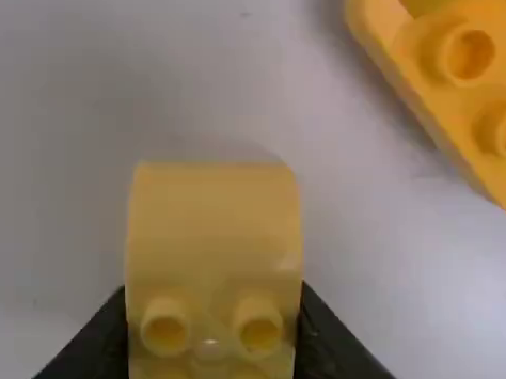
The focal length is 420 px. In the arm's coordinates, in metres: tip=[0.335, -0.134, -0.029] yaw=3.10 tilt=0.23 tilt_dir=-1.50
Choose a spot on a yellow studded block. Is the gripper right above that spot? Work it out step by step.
Yellow studded block: at (212, 224)
Going straight down, the gripper lands at: (212, 304)
Offset right in the image ≈ 0.000 m
Offset up in the image ≈ 0.027 m
Image right, in the arm's axes = (cos(yaw), sin(yaw)) = (cos(3.10), sin(3.10)) = (-0.999, 0.042)
Image up, in the arm's axes = (-sin(yaw), cos(yaw)) = (-0.042, -0.999)
Move = offset right * image right + offset up * image up = 0.000 * (-0.999, 0.042) + 0.027 * (-0.042, -0.999) = (-0.001, -0.027) m
New position = tip + move = (0.335, -0.134) + (-0.001, -0.027) = (0.334, -0.161) m
Length of the move = sqrt((-0.001)^2 + (-0.027)^2) = 0.027 m
Lined up (within 0.02 m)? 0.027 >= 0.02, so no
